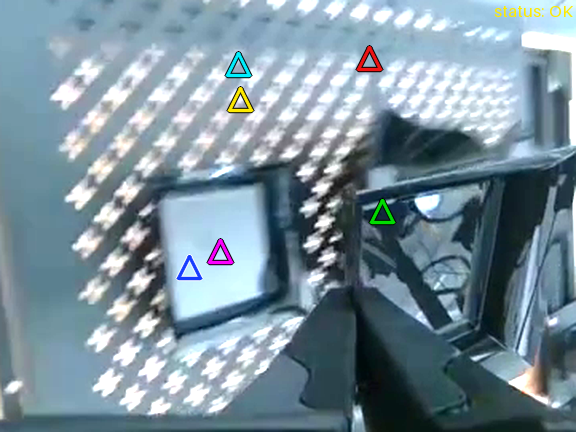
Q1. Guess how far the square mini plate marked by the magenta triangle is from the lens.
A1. 19.3 centimetres.

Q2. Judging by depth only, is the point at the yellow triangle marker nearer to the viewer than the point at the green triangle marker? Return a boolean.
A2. false

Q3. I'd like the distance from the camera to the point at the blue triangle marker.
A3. 18.6 centimetres or so.

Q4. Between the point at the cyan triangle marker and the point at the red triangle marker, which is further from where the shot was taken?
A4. The farther one is the point at the red triangle marker.

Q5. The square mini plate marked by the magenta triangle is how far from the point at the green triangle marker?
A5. 9.4 centimetres or so.

